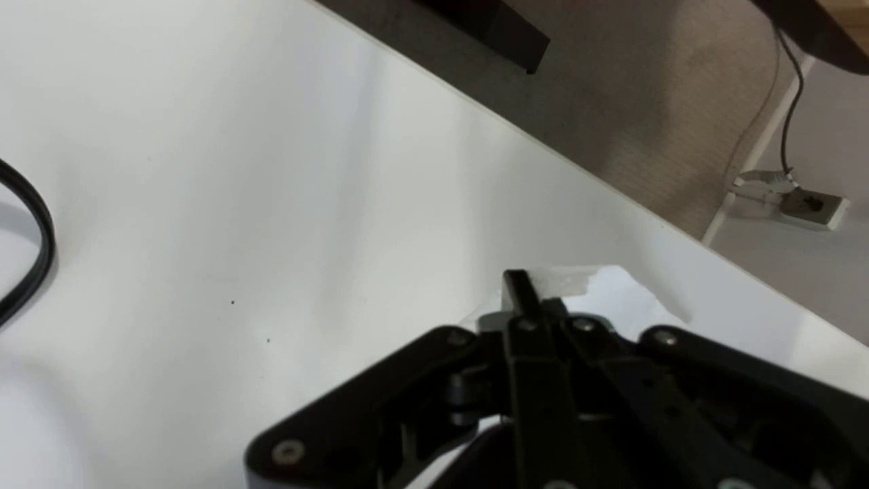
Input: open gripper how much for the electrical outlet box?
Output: 9 cm
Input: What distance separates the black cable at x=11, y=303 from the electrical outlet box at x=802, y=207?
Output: 145 cm
